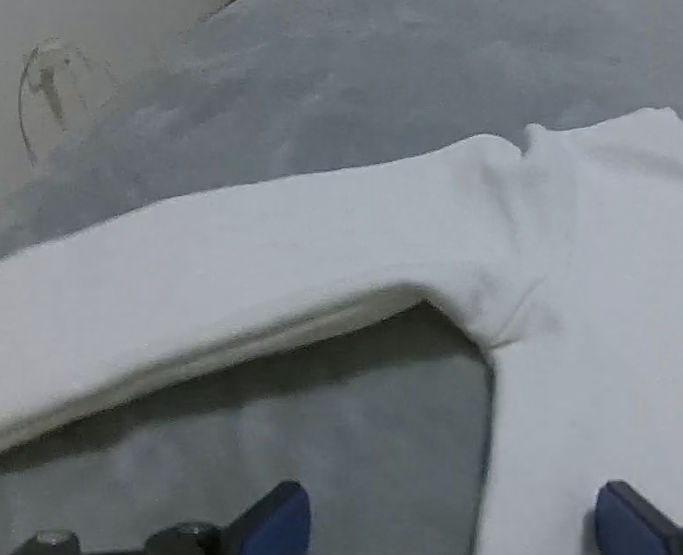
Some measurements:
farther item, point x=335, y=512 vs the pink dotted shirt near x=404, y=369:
not in the image
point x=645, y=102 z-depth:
35.6 centimeters
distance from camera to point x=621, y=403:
16.7 centimeters
